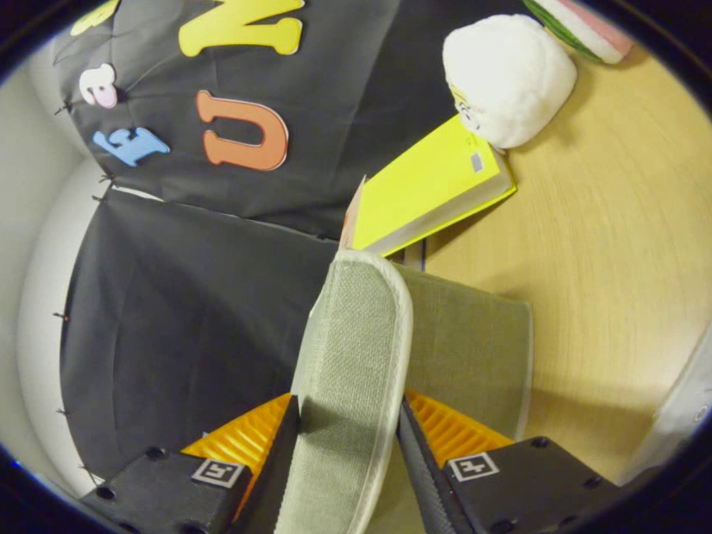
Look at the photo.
[request] Which is the more distant of the spot at pixel (x=348, y=454) and the spot at pixel (x=278, y=156)? Use a full sentence.
[reply] Comparing how far the spot at pixel (x=348, y=454) and the spot at pixel (x=278, y=156) are from the camera, the farther is the spot at pixel (x=278, y=156).
[request] Checking: how far is the spot at pixel (x=399, y=313) from my camera right now (m)? Use a full sentence.
[reply] In camera coordinates, the spot at pixel (x=399, y=313) has a depth of 0.127 m.
[request] Determine whether the spot at pixel (x=149, y=255) is located at a distance greater than 0.4 m from the camera. Yes or no?
[reply] yes
[request] Give me the range from the camera to the spot at pixel (x=548, y=424). Measure in m. Use a full sentence.
[reply] The camera is separated from the spot at pixel (x=548, y=424) by 0.130 m.
